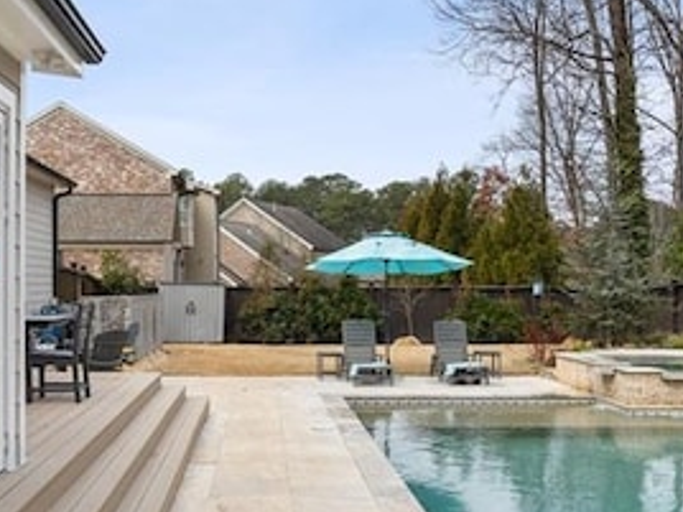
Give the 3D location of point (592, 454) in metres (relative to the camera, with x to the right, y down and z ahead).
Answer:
(2.63, 2.11, 10.34)

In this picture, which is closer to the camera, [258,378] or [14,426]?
[14,426]

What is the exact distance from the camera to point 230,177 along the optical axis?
197 ft

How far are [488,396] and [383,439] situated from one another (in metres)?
3.01

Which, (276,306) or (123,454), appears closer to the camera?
(123,454)

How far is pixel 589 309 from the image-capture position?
18.7m

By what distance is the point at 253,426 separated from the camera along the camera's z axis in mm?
10456

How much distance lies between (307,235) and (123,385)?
3632cm

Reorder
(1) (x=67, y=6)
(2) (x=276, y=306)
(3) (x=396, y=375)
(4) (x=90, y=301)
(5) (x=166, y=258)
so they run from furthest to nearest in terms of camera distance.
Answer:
1. (5) (x=166, y=258)
2. (2) (x=276, y=306)
3. (3) (x=396, y=375)
4. (4) (x=90, y=301)
5. (1) (x=67, y=6)

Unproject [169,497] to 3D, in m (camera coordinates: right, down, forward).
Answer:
(-1.20, 1.68, 6.53)

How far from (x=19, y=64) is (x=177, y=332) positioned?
15694 millimetres

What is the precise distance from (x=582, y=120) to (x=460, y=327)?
618 inches

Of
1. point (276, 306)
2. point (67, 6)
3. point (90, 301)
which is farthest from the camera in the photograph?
point (276, 306)

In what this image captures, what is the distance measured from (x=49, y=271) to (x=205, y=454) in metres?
10.1

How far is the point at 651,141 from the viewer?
25743 millimetres

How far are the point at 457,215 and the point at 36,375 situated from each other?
20374mm

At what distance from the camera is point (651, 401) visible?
1323 cm

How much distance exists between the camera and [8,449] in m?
5.47

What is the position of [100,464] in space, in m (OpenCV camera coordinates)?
(-1.65, 1.43, 6.41)

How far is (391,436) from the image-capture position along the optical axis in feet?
37.3

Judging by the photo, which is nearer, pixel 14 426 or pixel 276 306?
pixel 14 426

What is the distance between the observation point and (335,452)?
29.2 feet

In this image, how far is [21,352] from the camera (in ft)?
19.7
